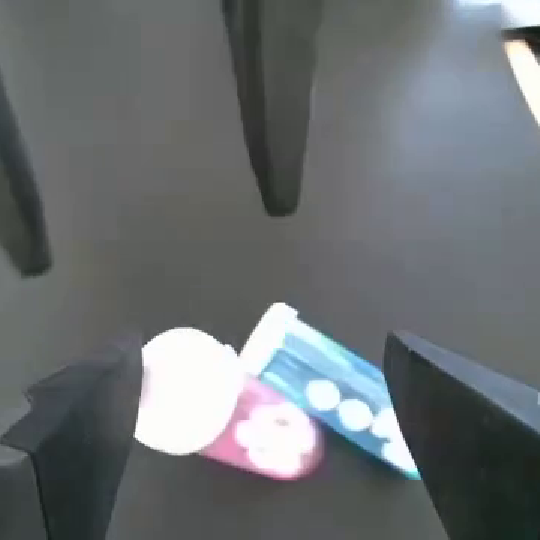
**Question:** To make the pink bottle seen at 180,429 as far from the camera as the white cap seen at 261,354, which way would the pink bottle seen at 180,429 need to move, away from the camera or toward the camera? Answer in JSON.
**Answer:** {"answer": "away from the camera"}

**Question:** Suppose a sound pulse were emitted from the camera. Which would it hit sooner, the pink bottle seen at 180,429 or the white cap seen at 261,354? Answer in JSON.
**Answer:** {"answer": "the pink bottle"}

